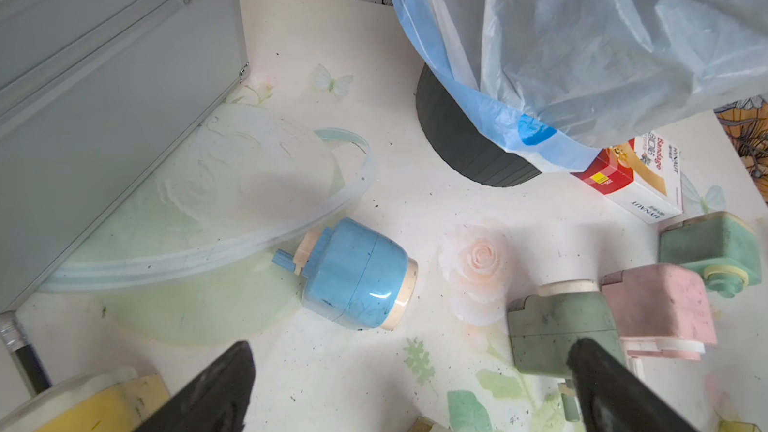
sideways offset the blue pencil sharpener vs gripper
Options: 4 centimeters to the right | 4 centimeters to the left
4 centimeters to the left
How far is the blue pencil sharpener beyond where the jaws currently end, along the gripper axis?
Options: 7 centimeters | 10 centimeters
10 centimeters
